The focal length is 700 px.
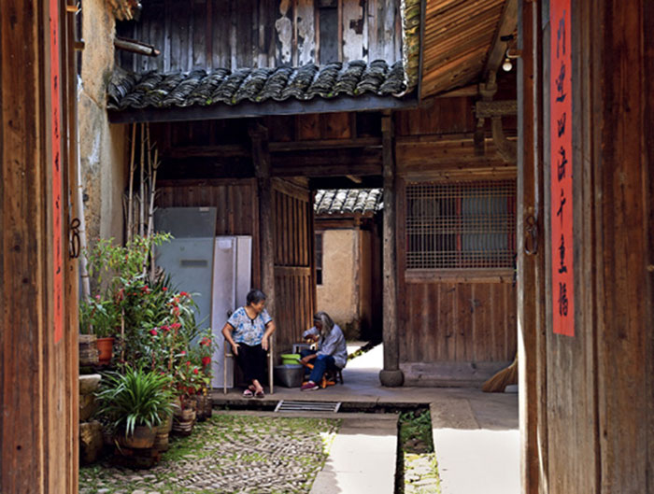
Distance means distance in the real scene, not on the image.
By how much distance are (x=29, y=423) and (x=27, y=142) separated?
1.06 metres

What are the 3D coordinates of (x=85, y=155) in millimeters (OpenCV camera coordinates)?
(-2871, -1089, 8273)

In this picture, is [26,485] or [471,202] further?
[471,202]

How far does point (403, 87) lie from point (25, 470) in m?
6.51

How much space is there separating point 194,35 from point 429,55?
4377 mm

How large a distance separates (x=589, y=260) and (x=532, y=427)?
1.21 m

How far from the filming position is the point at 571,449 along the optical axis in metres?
2.57

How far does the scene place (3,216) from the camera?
2.63 m

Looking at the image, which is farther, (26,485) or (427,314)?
(427,314)

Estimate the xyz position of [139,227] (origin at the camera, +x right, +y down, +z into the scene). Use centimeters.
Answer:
(-261, -27, 970)

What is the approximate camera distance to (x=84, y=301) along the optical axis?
291 inches

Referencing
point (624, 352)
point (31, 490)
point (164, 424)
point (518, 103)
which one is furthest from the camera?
point (164, 424)

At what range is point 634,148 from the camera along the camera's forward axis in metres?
2.25

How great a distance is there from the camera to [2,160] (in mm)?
2617

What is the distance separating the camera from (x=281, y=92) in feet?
27.8

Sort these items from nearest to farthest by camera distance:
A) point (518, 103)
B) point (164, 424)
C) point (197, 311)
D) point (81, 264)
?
point (518, 103) < point (164, 424) < point (81, 264) < point (197, 311)

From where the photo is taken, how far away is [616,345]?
87.6 inches

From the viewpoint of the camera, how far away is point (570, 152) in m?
2.52

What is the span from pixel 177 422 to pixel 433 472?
102 inches

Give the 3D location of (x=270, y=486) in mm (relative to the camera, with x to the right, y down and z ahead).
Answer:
(-453, 1917, 5578)

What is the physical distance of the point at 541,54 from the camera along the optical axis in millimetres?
2984

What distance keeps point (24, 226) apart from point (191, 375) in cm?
464

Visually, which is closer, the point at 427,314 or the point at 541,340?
the point at 541,340
